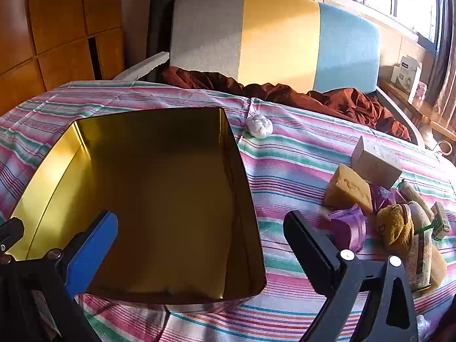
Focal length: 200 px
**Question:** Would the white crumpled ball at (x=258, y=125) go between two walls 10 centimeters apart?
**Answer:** Yes

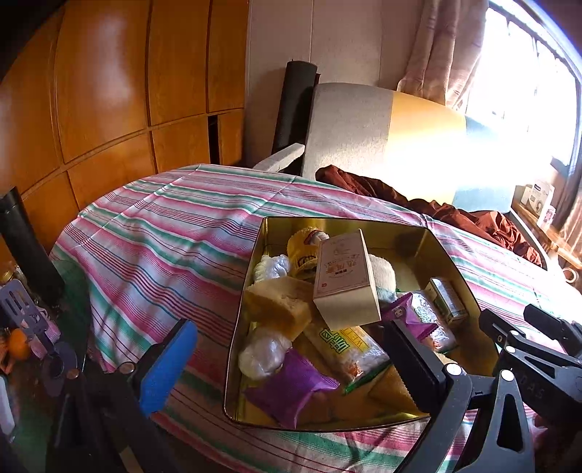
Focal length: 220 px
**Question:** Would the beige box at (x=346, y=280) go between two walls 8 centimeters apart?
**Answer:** Yes

